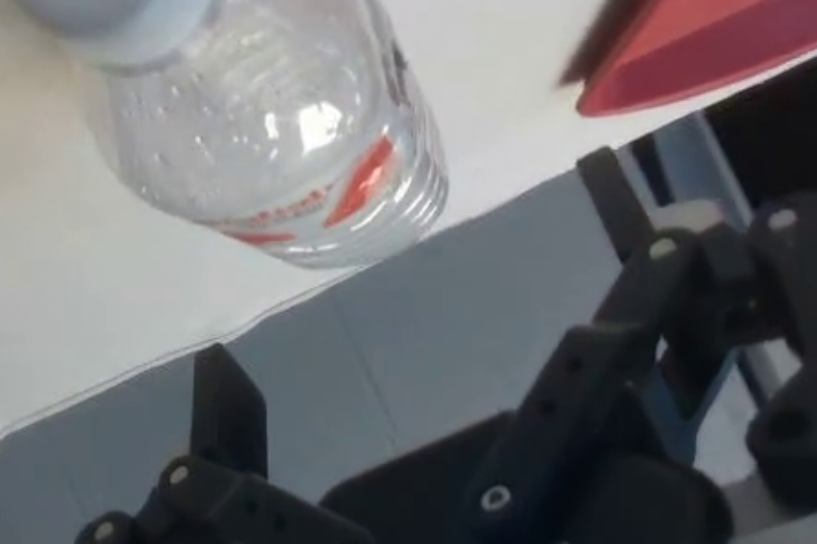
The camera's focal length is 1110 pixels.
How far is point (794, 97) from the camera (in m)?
1.677
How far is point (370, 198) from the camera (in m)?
0.278
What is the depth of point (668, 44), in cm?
53.4
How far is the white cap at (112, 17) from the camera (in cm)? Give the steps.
Actual size ≈ 2.7 cm
Edge pixels: (37, 17), (205, 17)
Apparent size = 205 − 37 = 168 px
Distance = focal length × actual size / apparent size = 1110 × 2.7 / 168 = 17.8 cm
